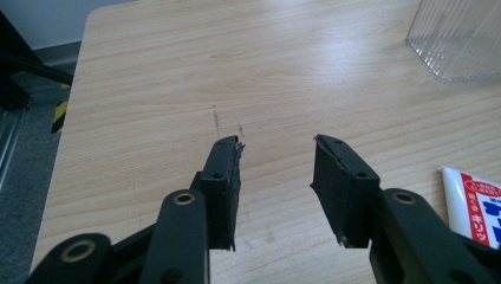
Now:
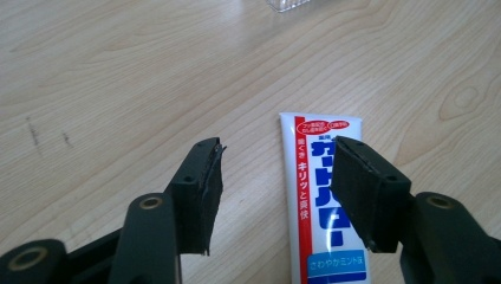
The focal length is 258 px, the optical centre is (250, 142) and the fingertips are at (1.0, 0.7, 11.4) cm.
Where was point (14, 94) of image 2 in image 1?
[208, 86]
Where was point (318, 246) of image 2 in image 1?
out of view
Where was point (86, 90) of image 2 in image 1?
[262, 98]
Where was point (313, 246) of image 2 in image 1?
out of view
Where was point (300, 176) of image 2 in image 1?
[476, 227]
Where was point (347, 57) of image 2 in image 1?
out of view
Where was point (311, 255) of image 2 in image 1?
out of view
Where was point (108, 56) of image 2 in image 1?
[282, 78]
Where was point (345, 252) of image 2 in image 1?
out of view
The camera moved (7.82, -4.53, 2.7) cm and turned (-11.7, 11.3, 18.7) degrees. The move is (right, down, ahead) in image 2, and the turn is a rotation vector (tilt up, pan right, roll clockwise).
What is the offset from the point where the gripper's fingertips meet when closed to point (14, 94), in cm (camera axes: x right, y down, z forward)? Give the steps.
Match in image 1: (208, 86)
Lens distortion: small
Without the rotation = (208, 86) rotated by (11.7, -11.3, -18.7) degrees = (122, 51)
Disparity in x = 122 - 14 = 108 px
Pixels from centre = 122 - 250 = -128 px
Depth = (focal length * move right - pixels from centre * move ahead) / disparity = (258 * 7.82 - (-128) * 2.7) / 108 = (2017.56 - (-345.6)) / 108 = 2363.16 / 108 = 21.9 cm
Right of the camera ≈ -20.3 cm
Down from the camera ≈ -4.1 cm
From the fingertips = (right, down, depth) - fingertips = (-20.3, -4.1, 21.9) - (1.0, 0.7, 11.4) = (-21.3, -4.8, 10.5) cm
Would closing now pinch that exact spot? no
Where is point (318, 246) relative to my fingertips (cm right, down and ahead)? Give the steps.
Match in image 1: out of view, so can't triangulate
Depth by eye ≈ 13.4 cm
Right of the camera = (x - centre x) * depth / focal length = (318 - 250) * 13.4 / 258 = 3.5 cm
Down from the camera = (y - centre y) * depth / focal length = (246 - 142) * 13.4 / 258 = 5.4 cm
From the fingertips = (right, down, depth) - fingertips = (3.5, 5.4, 13.4) - (1.0, 0.7, 11.4) = (2.5, 4.7, 2.0) cm
Would closing now pinch that exact spot? no
